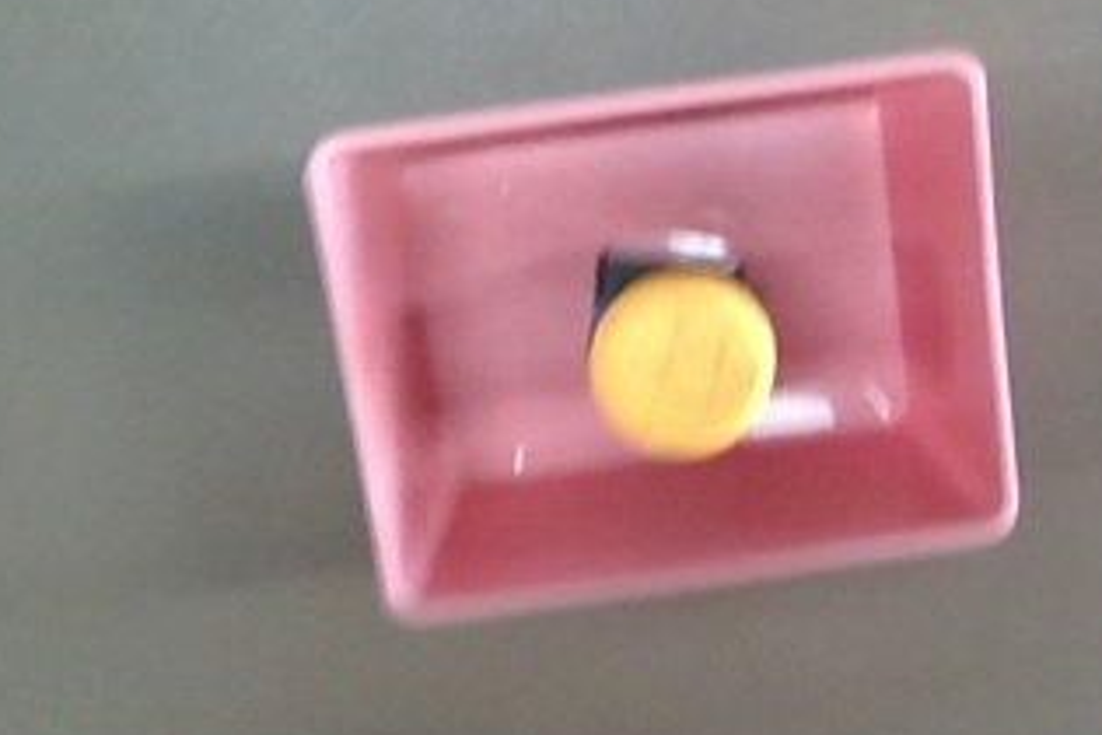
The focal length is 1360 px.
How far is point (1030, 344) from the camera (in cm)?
37.4
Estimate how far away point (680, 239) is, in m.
0.360
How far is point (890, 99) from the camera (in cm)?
33.4
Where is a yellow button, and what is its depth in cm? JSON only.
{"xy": [687, 337], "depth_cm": 28.2}
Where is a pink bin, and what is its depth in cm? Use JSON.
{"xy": [841, 176], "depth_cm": 35.9}
